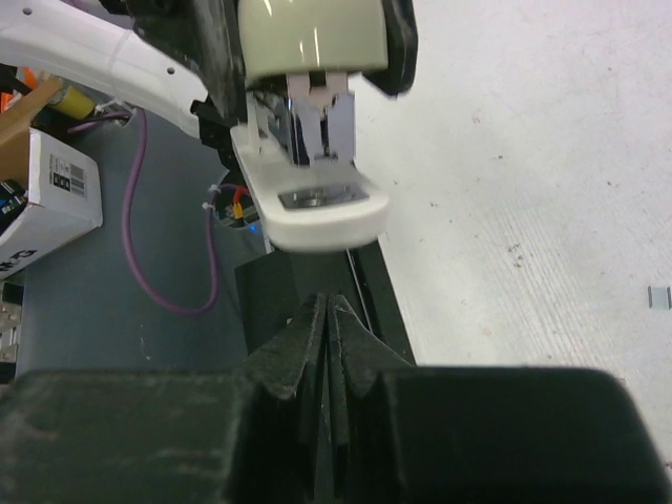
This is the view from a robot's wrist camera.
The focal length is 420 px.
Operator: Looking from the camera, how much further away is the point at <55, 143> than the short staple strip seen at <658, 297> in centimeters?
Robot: Relative to the short staple strip seen at <658, 297>, the point at <55, 143> is further back by 25.9 cm.
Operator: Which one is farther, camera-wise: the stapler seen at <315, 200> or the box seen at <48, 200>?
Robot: Comparing the box seen at <48, 200> and the stapler seen at <315, 200>, the more distant object is the box.
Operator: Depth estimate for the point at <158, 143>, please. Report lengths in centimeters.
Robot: The depth of the point at <158, 143> is 62.6 cm.
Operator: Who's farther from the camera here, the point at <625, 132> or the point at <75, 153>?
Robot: Given the point at <625, 132> and the point at <75, 153>, the farther one from the lens is the point at <75, 153>.
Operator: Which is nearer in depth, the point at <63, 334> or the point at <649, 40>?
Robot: The point at <63, 334> and the point at <649, 40> differ in depth, and the closer of them is the point at <649, 40>.
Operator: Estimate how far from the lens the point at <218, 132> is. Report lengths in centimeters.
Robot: The point at <218, 132> sits 38.2 cm from the camera.
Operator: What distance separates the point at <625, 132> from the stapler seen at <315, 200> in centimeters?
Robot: As the crow flies, the point at <625, 132> to the stapler seen at <315, 200> is 40.1 cm.
